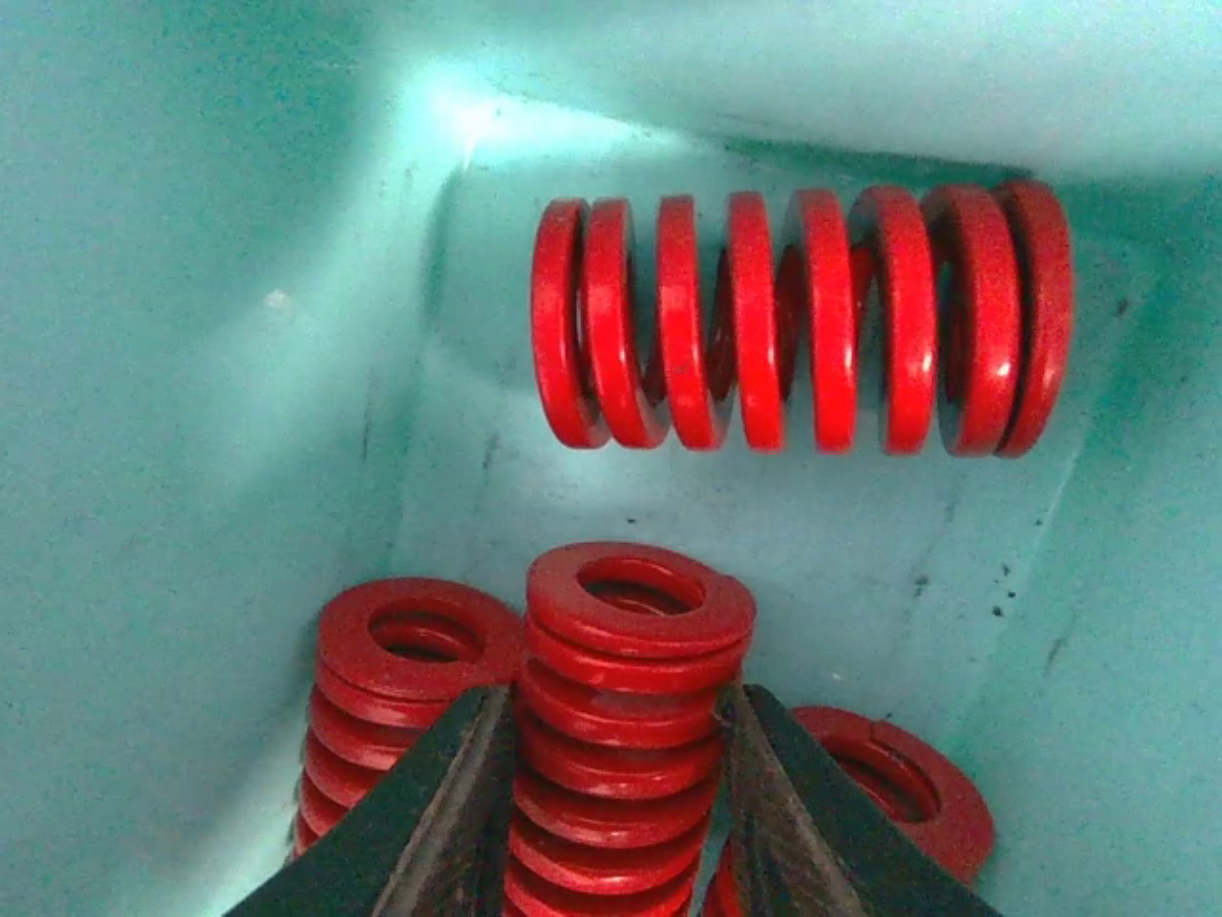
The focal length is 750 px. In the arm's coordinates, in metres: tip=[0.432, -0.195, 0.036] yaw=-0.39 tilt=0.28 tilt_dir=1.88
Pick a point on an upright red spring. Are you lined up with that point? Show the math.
Upright red spring: pixel (640, 631)
Spot straight below the gripper: (614, 735)
Gap right in the picture ≈ 0.004 m
Gap up in the picture ≈ 0.018 m
Picture right, in the arm's axes = (cos(yaw), sin(yaw)) = (cos(-0.39), sin(-0.39)) = (0.925, -0.380)
Picture up, in the arm's axes = (-sin(yaw), cos(yaw)) = (0.380, 0.925)
Move = gap right × picture right + gap up × picture up = 0.004 × (0.925, -0.380) + 0.018 × (0.380, 0.925) = (0.011, 0.015) m
New position = tip + move = (0.432, -0.195) + (0.011, 0.015) = (0.443, -0.180) m
Distance to move = √(0.011² + 0.015²) = 0.019 m
Lined up (within 0.02 m)? 0.019 < 0.02, so yes
